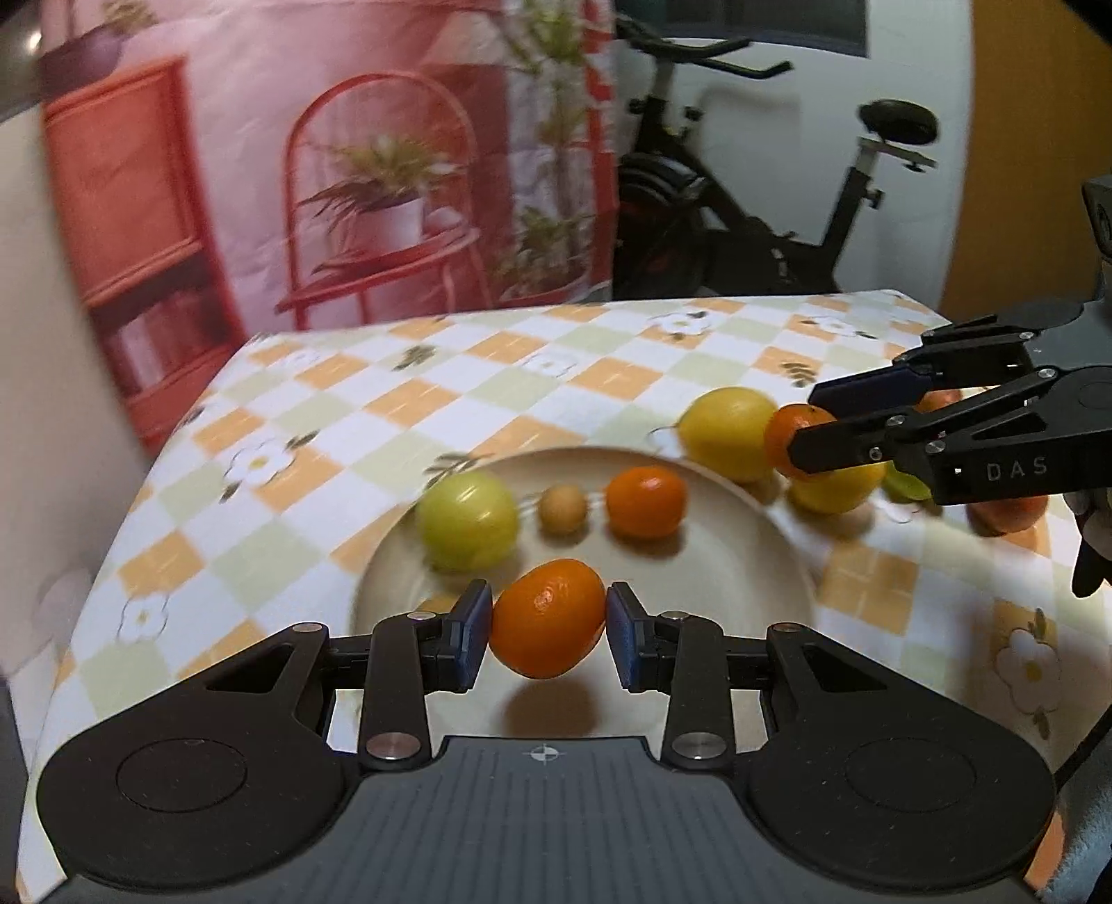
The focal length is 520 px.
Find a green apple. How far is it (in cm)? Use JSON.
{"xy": [470, 519], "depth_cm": 22.5}
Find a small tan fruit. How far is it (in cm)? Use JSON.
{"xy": [563, 510], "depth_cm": 25.3}
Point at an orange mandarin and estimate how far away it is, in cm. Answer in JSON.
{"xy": [548, 617], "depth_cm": 14.7}
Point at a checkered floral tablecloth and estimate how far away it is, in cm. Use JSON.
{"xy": [487, 390], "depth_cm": 39.6}
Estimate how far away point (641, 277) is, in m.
1.472
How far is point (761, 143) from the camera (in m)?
1.253
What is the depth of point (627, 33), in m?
0.991
